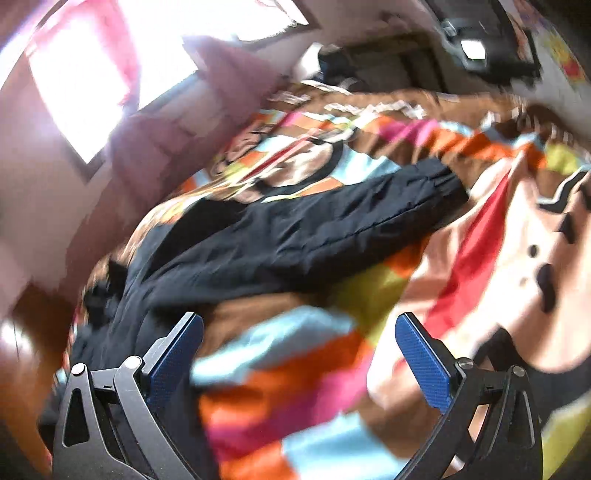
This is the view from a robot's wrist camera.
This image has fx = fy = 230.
Report the depth value at the spot at 238,111.
42.0 in
The spot at 213,123 farther than the spot at 349,342 by?
35.6 in
In the actual world, the spot at 141,328 is how far from the bedspread at 480,259?
12.9 in
What distance is the spot at 278,357 from the camera at?
5.4 in
I'd like to know the distance between the spot at 349,342 and the spot at 278,357.
2.0 in
I want the one farther from the camera, the bedspread at 480,259 or the spot at 139,218.
the spot at 139,218
